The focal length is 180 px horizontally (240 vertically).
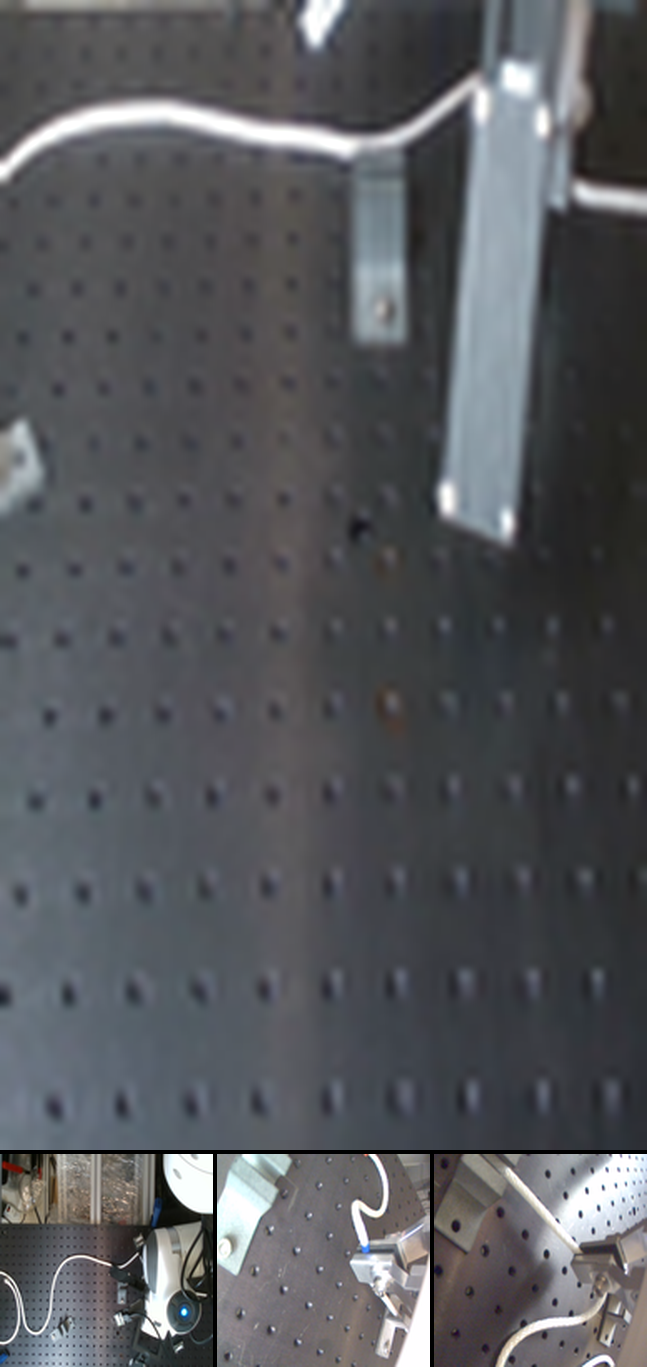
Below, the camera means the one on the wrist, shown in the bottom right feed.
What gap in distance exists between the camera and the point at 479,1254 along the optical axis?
11.8 centimetres

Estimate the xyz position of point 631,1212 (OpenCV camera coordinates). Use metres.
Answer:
(0.143, -0.059, 0.253)

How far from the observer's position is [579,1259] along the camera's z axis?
125 millimetres

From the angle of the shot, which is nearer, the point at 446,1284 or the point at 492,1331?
the point at 446,1284

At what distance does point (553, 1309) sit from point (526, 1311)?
0.03 metres

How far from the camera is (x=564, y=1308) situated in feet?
0.55

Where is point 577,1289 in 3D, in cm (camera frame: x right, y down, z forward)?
(3.7, 2.2, 17.8)

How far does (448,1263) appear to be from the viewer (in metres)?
0.10

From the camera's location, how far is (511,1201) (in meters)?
0.13

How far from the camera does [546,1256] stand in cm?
16.2

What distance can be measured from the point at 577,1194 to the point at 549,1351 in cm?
12.2

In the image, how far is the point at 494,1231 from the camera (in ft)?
0.41

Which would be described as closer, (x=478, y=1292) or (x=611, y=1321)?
(x=478, y=1292)

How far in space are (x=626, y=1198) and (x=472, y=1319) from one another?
0.792ft

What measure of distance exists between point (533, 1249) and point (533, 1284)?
2.2 cm

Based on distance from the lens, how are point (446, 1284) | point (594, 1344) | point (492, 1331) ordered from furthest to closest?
point (594, 1344) > point (492, 1331) > point (446, 1284)

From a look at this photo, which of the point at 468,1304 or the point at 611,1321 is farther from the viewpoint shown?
the point at 611,1321

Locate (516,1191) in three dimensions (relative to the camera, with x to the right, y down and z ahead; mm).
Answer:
(-20, -42, 134)

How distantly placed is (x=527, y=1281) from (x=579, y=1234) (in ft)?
0.23

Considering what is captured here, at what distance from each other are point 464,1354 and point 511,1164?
0.338 ft

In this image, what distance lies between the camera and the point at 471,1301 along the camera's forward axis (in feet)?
0.38

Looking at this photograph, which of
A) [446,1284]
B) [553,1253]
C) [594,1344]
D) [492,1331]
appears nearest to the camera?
[446,1284]

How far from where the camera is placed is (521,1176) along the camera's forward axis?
0.14 m
